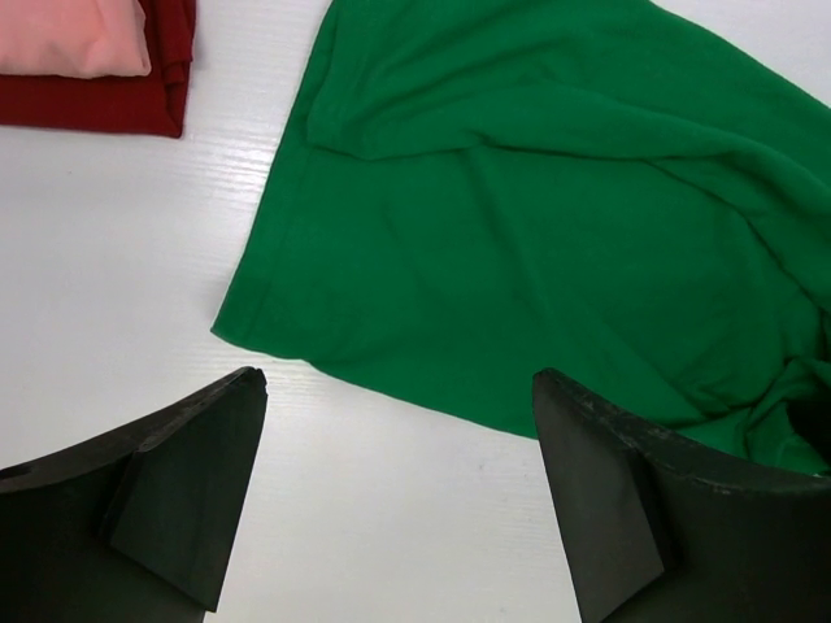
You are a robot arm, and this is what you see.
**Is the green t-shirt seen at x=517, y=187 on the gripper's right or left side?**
Right

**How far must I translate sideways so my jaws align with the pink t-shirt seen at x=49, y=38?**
Left: 17.3 cm

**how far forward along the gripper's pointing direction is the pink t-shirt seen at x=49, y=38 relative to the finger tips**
About 18.0 cm

